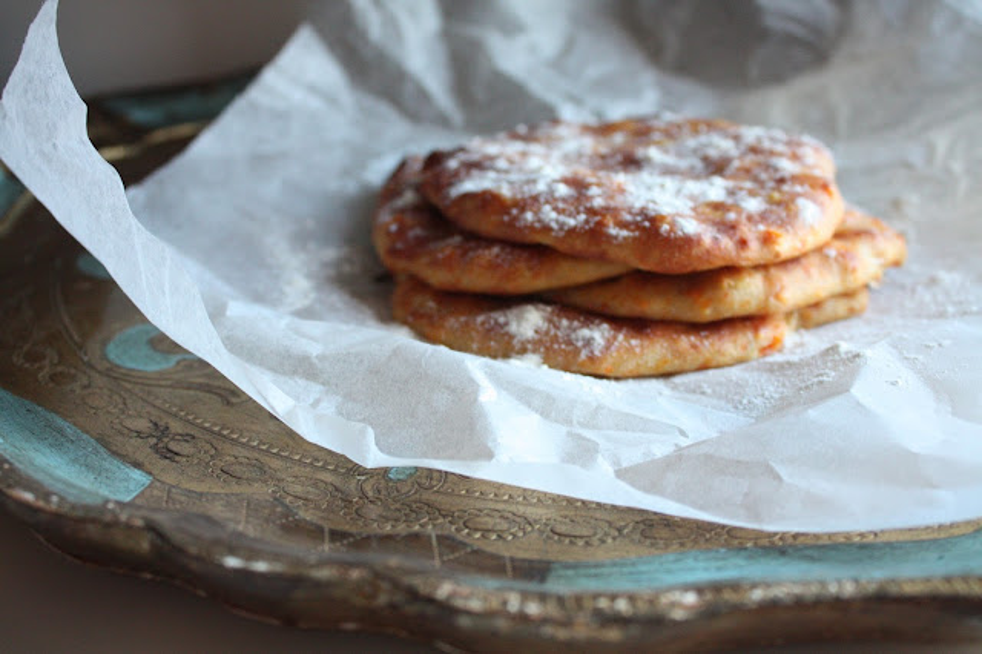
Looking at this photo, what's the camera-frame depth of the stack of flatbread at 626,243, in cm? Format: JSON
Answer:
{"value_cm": 32.6}
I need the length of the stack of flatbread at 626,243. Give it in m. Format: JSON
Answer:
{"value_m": 0.120}
